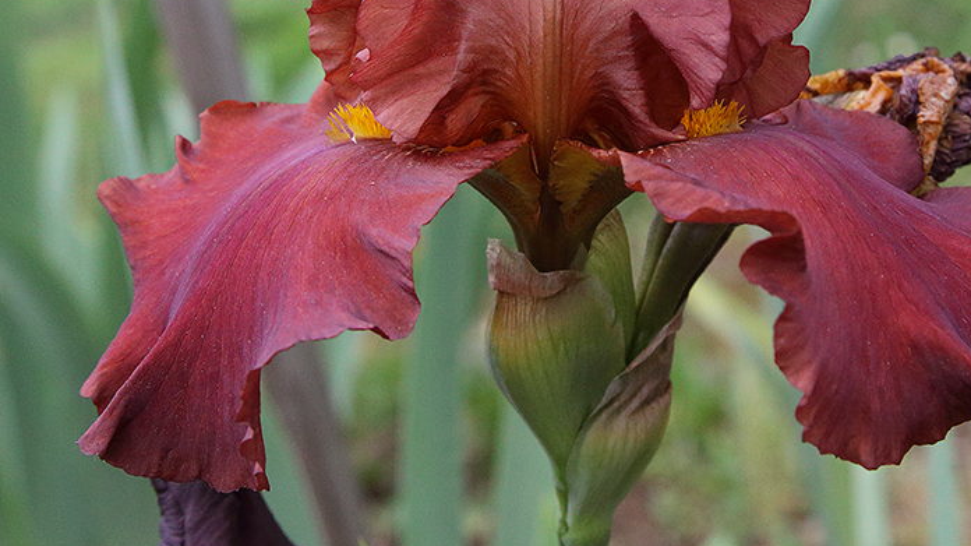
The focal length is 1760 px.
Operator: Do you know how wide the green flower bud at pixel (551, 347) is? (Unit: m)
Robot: 0.018 metres
